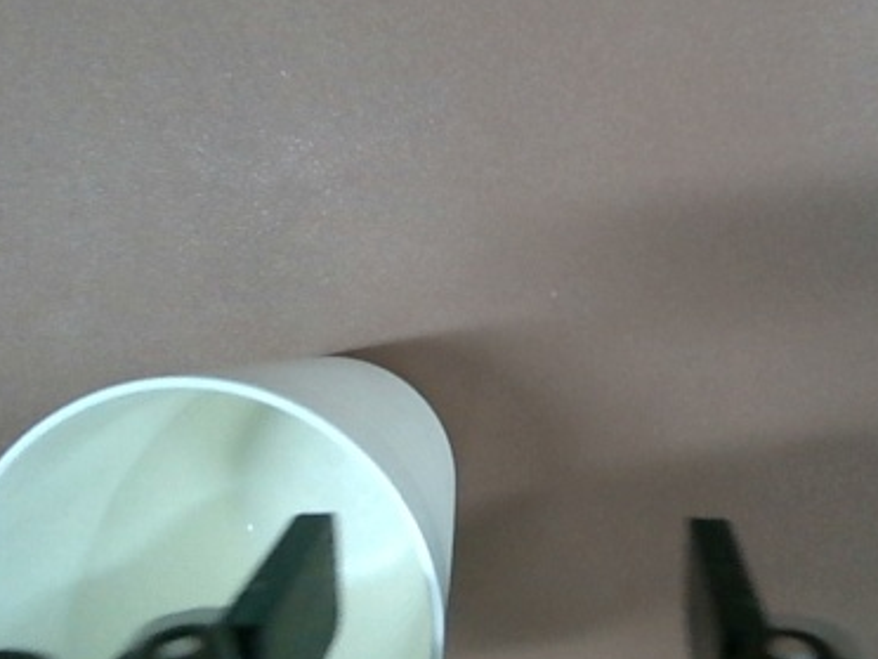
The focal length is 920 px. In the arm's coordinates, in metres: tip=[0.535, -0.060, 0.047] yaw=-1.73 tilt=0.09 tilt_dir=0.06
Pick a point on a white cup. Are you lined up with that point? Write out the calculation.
White cup: pixel (147, 497)
Spot straight below the gripper: (528, 505)
Error right in the image: about -0.076 m
Error up in the image: about 0.012 m
Image right, in the arm's axes = (cos(yaw), sin(yaw)) = (cos(-1.73), sin(-1.73)) = (-0.159, -0.987)
Image up, in the arm's axes = (-sin(yaw), cos(yaw)) = (0.987, -0.159)
Move = error right * image right + error up * image up = -0.076 * (-0.159, -0.987) + 0.012 * (0.987, -0.159) = (0.024, 0.073) m
New position = tip + move = (0.535, -0.060) + (0.024, 0.073) = (0.559, 0.013) m
Distance to move = sqrt(0.024^2 + 0.073^2) = 0.077 m
Lined up (within 0.02 m)? 0.077 >= 0.02, so no
